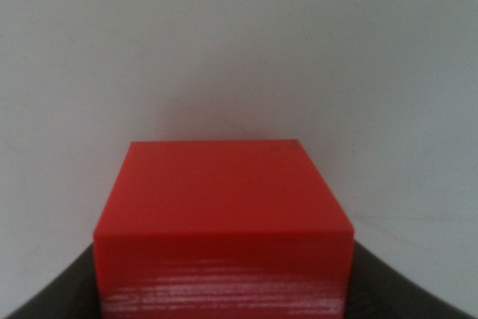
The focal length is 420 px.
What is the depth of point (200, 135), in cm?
13.5
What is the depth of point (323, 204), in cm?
9.7
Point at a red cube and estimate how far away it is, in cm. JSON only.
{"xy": [224, 235], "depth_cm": 8.2}
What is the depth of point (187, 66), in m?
0.128
